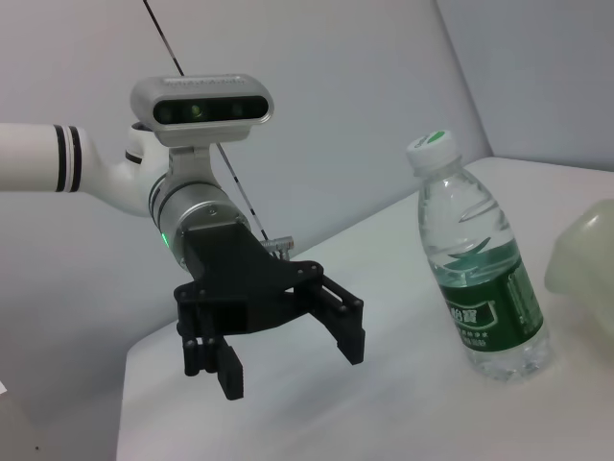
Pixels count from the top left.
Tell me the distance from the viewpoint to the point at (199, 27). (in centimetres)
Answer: Close to 74.2 centimetres.
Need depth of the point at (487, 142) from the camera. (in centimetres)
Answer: 88.2 centimetres.
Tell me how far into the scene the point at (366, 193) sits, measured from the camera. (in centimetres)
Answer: Maybe 86.7 centimetres.
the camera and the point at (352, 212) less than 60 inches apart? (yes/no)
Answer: yes
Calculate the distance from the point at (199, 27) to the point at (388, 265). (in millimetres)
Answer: My estimate is 384 millimetres.
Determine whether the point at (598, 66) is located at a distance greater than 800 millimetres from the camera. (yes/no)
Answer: no
